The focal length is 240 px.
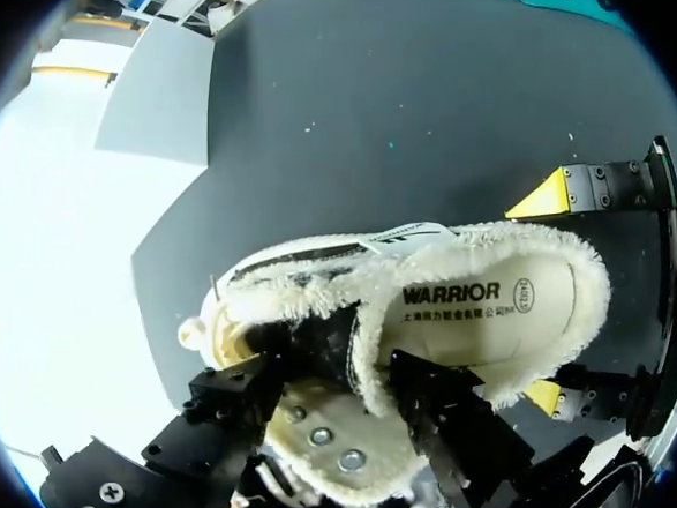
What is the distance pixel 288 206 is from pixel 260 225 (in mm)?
35

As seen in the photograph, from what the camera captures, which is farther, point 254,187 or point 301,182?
point 254,187

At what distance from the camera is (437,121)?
13.3 centimetres

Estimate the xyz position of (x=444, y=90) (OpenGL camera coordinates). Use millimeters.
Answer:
(72, 112, -127)

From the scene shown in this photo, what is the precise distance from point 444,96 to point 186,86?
299mm

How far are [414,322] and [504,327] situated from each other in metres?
0.050

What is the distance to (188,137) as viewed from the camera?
21.4 cm

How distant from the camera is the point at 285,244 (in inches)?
6.46

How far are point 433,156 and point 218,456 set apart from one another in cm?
17.4

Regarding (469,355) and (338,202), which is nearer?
(469,355)

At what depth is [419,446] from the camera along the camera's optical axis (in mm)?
61

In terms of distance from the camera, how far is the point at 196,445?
43 mm

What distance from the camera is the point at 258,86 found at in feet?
0.670

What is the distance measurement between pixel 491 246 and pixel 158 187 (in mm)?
317

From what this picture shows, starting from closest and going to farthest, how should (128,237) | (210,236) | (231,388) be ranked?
(231,388) → (210,236) → (128,237)

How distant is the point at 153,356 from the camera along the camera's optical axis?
0.380 meters

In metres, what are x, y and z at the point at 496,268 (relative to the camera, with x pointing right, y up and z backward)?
(0.079, -0.006, -0.104)

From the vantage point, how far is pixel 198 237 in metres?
0.248

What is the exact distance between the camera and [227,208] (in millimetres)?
222

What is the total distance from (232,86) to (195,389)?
12.21 inches

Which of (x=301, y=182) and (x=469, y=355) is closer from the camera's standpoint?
(x=469, y=355)

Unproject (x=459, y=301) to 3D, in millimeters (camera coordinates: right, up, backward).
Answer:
(63, -24, -113)

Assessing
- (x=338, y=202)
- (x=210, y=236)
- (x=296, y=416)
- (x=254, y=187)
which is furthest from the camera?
(x=210, y=236)
